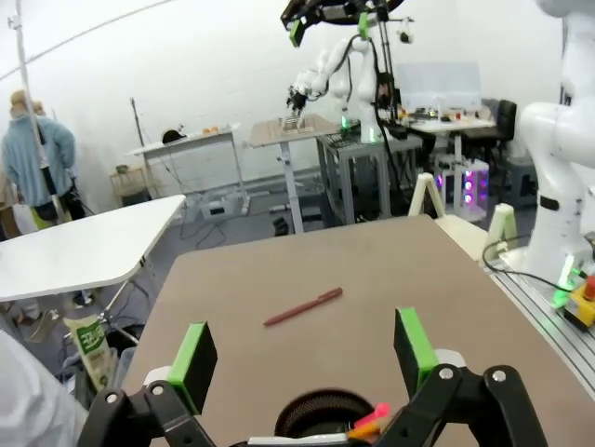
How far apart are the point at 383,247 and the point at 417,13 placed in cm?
408.4

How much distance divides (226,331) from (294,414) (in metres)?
0.268

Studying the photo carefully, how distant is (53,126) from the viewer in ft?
6.185

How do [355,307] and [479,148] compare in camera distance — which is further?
[479,148]

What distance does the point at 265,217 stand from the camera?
332.3 cm

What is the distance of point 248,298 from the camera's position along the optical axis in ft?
1.893

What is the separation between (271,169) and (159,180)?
1.416 meters

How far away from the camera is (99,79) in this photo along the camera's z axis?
11.168 ft

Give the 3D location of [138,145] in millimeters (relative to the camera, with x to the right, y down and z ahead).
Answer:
(-2002, -1059, 3803)

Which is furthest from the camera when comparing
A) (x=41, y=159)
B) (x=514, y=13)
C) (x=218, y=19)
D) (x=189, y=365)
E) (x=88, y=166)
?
(x=88, y=166)

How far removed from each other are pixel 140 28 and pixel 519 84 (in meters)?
4.367

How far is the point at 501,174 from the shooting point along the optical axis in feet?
10.743

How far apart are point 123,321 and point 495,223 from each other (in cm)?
231.1

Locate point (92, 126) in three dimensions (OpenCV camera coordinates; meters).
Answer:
(-2.651, -1.338, 3.621)

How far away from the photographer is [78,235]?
1.042 meters

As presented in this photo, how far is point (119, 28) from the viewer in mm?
3182

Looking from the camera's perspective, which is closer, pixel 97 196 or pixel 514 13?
pixel 514 13

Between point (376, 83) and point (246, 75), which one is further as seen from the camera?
point (246, 75)

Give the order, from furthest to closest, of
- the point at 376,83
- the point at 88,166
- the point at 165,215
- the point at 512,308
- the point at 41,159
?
the point at 88,166, the point at 376,83, the point at 41,159, the point at 165,215, the point at 512,308

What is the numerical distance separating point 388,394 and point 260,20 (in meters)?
4.023

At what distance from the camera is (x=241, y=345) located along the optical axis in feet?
1.548

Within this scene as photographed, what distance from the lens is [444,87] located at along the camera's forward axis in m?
2.085

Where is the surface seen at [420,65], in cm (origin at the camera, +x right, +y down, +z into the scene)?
(86.6, -117.7, 210.9)
